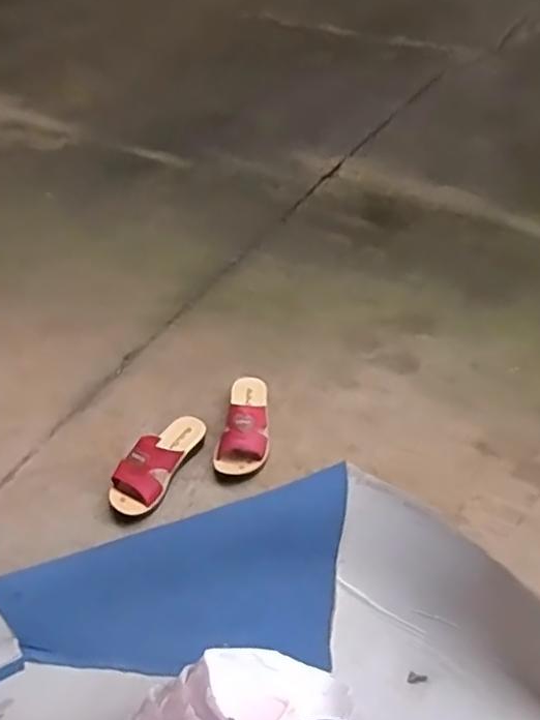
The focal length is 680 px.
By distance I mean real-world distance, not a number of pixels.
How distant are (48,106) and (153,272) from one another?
995 millimetres

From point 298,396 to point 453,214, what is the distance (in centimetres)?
81.5

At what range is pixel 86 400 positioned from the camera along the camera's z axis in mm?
1264

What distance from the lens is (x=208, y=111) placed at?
2.338 metres

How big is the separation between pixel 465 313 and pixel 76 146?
1.222 meters

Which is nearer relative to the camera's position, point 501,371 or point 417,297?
point 501,371

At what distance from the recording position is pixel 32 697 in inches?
32.50

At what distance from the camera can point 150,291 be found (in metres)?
1.513

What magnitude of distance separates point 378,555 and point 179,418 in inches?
16.00

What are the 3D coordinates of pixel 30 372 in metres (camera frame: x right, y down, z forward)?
(-0.480, 0.029, 1.327)

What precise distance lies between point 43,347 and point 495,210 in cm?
118.5

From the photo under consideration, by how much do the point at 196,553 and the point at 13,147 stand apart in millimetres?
1514

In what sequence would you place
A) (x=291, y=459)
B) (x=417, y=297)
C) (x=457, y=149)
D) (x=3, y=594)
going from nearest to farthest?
(x=3, y=594) → (x=291, y=459) → (x=417, y=297) → (x=457, y=149)

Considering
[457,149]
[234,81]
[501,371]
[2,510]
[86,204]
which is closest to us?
[2,510]

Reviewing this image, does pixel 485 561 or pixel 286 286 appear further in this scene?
pixel 286 286

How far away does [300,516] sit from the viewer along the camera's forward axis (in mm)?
1019

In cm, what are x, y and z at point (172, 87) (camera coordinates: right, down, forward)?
(-34.2, -86.8, 242.9)

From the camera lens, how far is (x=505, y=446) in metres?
1.263

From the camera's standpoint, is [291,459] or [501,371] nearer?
[291,459]

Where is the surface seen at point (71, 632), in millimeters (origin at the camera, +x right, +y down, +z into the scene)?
(-286, 393, 907)

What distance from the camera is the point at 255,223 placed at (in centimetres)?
173.4

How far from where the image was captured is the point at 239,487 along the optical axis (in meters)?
1.138

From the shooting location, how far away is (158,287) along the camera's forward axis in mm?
1524
